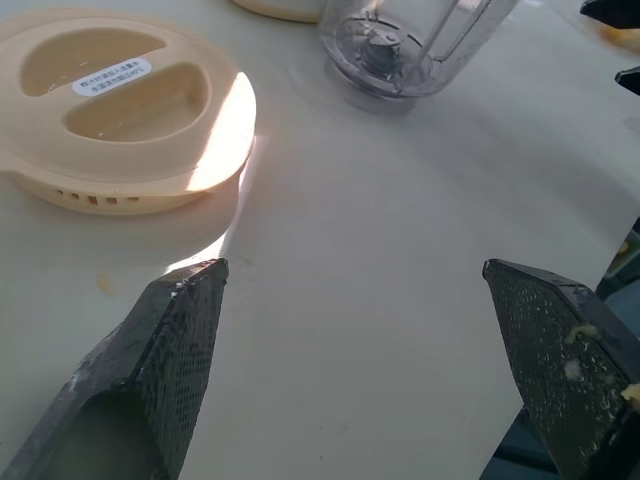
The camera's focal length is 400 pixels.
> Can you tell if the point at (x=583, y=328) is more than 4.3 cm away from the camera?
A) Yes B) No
A)
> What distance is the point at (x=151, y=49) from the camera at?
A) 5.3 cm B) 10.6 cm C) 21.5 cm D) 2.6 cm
C)
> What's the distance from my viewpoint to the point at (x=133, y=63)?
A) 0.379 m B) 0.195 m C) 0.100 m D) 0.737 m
B)
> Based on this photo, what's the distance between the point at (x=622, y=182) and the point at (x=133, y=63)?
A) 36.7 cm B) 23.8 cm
A)
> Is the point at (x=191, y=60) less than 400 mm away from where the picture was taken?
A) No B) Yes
B)
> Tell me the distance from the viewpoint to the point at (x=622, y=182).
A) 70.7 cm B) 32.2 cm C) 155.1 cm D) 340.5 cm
B)
